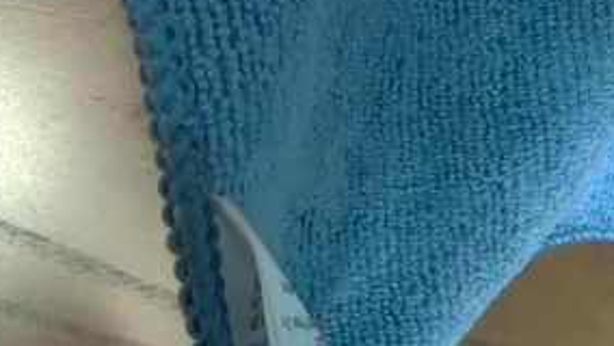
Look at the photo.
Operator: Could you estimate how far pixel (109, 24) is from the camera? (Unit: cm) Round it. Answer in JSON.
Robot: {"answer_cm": 13}
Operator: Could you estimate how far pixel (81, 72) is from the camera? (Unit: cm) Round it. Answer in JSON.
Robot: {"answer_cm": 14}
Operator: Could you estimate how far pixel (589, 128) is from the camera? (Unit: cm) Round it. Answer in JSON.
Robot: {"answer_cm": 14}
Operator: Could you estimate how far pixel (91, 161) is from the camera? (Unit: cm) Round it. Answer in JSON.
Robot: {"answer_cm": 14}
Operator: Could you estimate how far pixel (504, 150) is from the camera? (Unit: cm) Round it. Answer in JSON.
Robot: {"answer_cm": 14}
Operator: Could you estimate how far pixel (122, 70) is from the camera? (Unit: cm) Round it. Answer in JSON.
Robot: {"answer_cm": 14}
